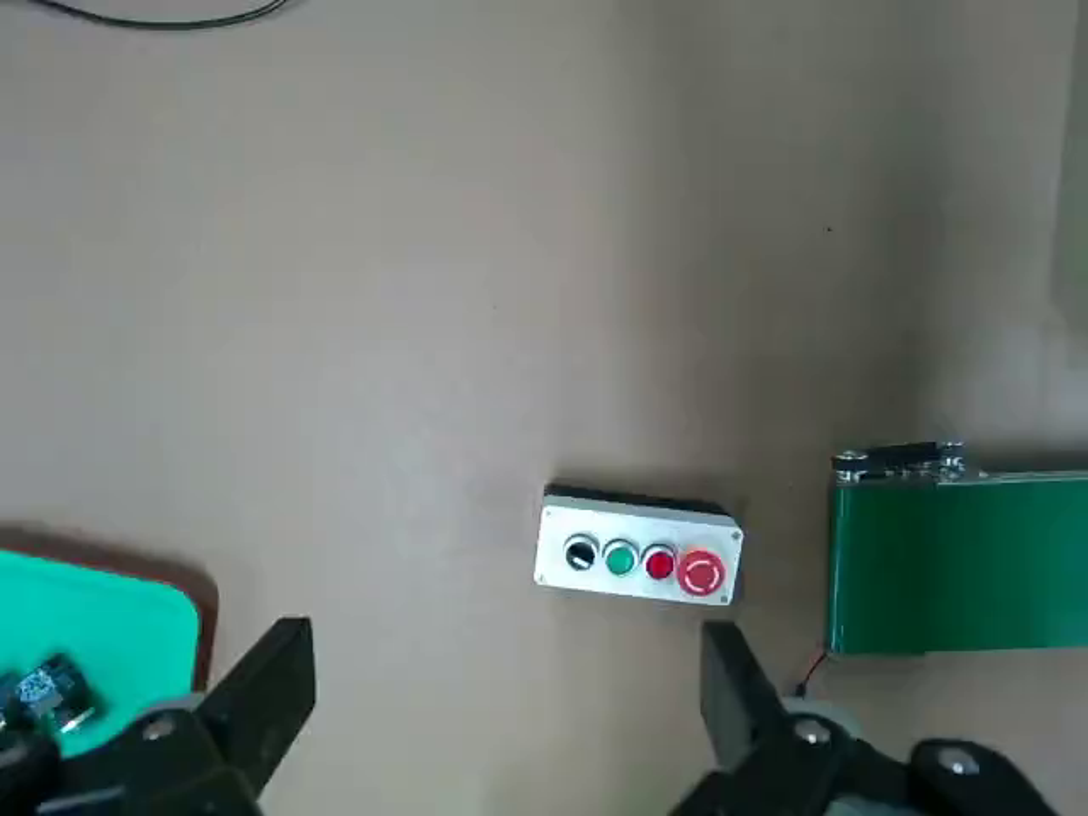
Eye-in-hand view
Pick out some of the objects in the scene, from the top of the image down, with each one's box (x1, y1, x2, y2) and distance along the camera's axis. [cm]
- turquoise tray: [0, 551, 201, 756], 63.8 cm
- small black device: [5, 654, 97, 734], 62.4 cm

